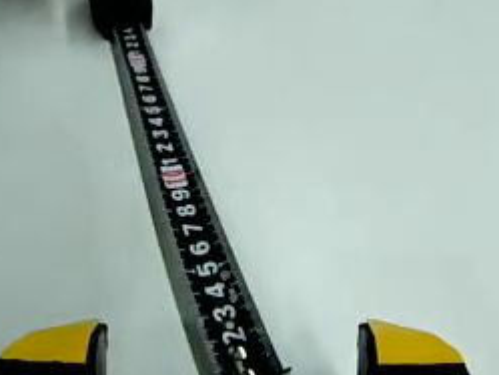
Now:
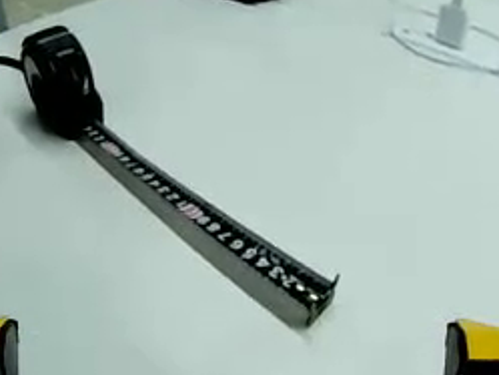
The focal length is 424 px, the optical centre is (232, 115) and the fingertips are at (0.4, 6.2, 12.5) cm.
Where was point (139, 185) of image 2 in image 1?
[138, 118]
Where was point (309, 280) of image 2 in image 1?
[257, 348]
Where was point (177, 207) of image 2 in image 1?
[160, 164]
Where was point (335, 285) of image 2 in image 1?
[285, 374]
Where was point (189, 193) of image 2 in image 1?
[186, 150]
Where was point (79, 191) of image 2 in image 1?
[82, 105]
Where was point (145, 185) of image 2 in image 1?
[143, 121]
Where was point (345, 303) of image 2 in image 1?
out of view
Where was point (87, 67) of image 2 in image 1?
out of view
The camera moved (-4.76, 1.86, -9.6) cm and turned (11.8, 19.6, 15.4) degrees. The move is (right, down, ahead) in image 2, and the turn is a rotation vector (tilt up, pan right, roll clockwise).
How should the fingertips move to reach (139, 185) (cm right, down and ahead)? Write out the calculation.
Same point in image 1: (138, 118)
Lens distortion: small
With the camera's turn undone = (138, 118) rotated by (-11.8, -19.6, -15.4) degrees = (-20, 266)
Shift in x = -20 − 139 = -159 px
Pixels from centre = -20 − 232 = -252 px
Depth = (focal length × move right − pixels from centre × move ahead) ÷ shift = (424 × (-4.76) − (-252) × (-9.6)) ÷ (-159) = (-2018.24 − 2419.2) ÷ (-159) = -4437.44 ÷ (-159) = 27.9 cm
Right of the camera ≈ -6.3 cm
Down from the camera ≈ 4.7 cm
From the fingertips = (right, down, depth) − fingertips = (-6.3, 4.7, 27.9) − (0.4, 6.2, 12.5) = (-6.7, -1.5, 15.4) cm
Would the fingertips close on that exact spot? no
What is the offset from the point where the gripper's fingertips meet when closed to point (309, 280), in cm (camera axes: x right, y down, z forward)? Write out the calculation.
Same point in image 1: (257, 348)
Lens distortion: significant, but it mostly cancels in the depth
With the camera's turn undone = (257, 348) rotated by (-11.8, -19.6, -15.4) degrees = (189, 485)
Shift in y = 485 − 280 = 205 px
Pixels from centre = 485 − 115 = 370 px
Depth = (focal length × move down − pixels from centre × move ahead) ÷ shift = (424 × 1.86 − 370 × (-9.6)) ÷ 205 = (788.64 − (-3552)) ÷ 205 = 4340.64 ÷ 205 = 21.2 cm
Right of the camera ≈ 4.1 cm
Down from the camera ≈ 8.8 cm
From the fingertips = (right, down, depth) − fingertips = (4.1, 8.8, 21.2) − (0.4, 6.2, 12.5) = (3.7, 2.6, 8.7) cm
Would the fingertips close on that exact spot? no
